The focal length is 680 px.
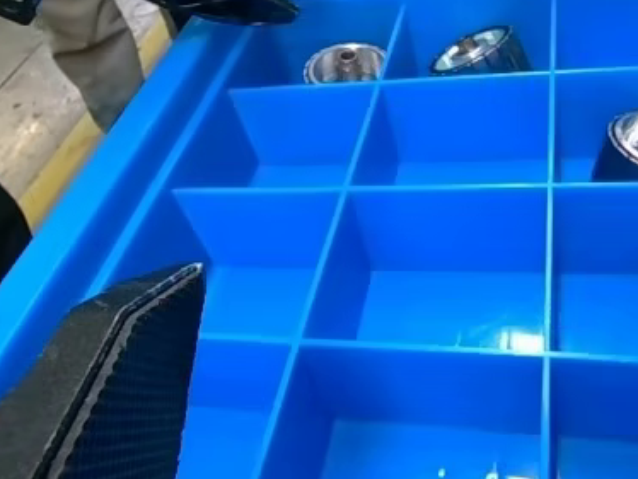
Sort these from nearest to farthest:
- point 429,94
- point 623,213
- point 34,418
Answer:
point 34,418
point 623,213
point 429,94

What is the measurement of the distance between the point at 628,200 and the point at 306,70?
0.404 feet

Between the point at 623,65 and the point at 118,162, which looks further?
the point at 623,65

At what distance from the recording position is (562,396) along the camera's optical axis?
5.60 inches

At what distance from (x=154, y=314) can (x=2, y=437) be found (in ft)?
0.08

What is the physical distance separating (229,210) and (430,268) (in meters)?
0.06

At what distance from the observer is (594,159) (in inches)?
8.07

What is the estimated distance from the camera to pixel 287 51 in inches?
10.18

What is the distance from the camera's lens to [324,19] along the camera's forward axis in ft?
0.81

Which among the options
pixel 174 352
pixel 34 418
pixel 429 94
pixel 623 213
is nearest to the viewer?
pixel 34 418

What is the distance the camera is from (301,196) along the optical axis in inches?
7.27

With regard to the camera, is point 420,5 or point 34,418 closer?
point 34,418

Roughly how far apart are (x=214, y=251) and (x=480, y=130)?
91 mm

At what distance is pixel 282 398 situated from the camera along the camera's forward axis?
0.477ft

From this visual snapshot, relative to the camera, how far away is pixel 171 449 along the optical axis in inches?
3.37

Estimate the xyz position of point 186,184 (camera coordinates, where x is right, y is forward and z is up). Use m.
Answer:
(-0.038, 0.201, 0.016)

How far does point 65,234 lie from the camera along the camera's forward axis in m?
0.16

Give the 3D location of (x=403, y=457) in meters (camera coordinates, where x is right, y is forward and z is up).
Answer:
(0.021, 0.165, -0.053)

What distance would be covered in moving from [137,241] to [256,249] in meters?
0.04

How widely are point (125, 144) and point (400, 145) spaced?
86mm

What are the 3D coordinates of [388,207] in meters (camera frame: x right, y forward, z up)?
(0.019, 0.181, 0.009)

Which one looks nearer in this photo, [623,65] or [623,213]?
[623,213]

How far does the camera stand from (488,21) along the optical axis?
0.23 metres
